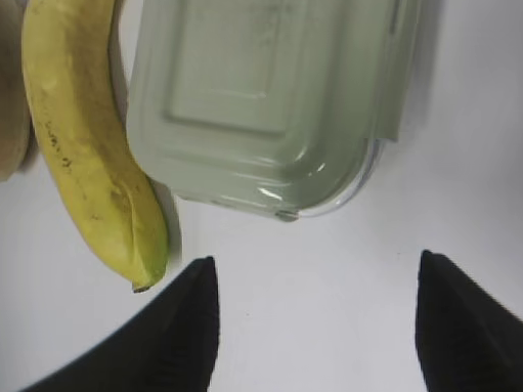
If you want to line up with the lunch box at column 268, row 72, is it a left or a right move? -> Left
The banana — left of the gripper or not? True or false? -> True
What distance along the pointing axis separates the jaws from the banana (centimeters)? Round it. -> 14 cm
Along the gripper's pointing direction, how far is the fingertip plane from the lunch box (centimeters)? Round it. -> 7 cm
